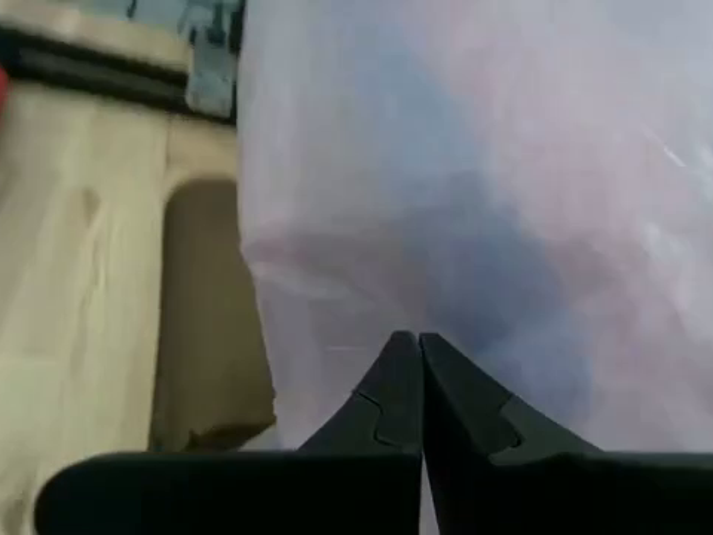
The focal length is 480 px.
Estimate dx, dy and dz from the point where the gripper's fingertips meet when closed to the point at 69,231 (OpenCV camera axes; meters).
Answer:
(-0.270, -0.052, 0.330)

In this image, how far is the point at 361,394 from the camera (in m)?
0.073

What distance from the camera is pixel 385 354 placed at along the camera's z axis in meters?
0.089

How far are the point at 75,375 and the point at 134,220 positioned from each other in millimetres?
163

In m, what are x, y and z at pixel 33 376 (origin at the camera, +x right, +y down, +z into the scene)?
(-0.232, 0.079, 0.355)

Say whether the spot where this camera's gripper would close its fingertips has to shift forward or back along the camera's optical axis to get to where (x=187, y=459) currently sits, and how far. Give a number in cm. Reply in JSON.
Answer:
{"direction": "back", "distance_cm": 7.3}

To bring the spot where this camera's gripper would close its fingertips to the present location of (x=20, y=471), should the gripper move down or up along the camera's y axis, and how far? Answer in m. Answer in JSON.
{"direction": "down", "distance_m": 0.111}

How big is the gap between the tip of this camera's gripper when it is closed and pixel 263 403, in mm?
318

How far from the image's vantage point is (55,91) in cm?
53.9

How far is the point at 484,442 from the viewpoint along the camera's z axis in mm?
60

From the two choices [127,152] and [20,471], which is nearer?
[20,471]

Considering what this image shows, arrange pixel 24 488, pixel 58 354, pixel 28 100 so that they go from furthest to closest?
pixel 28 100, pixel 58 354, pixel 24 488

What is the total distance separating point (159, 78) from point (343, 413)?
631 mm

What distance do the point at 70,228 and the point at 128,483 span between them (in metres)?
0.473

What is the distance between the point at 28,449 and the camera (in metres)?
0.326

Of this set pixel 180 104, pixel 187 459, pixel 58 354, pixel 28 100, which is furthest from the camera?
pixel 180 104

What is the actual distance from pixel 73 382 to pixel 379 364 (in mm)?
355

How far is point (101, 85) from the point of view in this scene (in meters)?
0.554

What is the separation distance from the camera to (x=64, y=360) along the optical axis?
0.370 m

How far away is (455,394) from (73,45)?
2.194ft

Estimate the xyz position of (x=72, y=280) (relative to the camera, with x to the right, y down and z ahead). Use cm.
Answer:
(-23.6, 1.1, 41.1)

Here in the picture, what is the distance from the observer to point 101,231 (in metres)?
0.451

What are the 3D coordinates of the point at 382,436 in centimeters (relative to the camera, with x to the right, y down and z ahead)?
(0.3, 2.1, 6.0)

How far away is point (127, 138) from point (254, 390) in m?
0.319

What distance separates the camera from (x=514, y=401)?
6.9 cm

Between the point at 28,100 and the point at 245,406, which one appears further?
the point at 28,100

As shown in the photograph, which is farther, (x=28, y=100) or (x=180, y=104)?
(x=180, y=104)
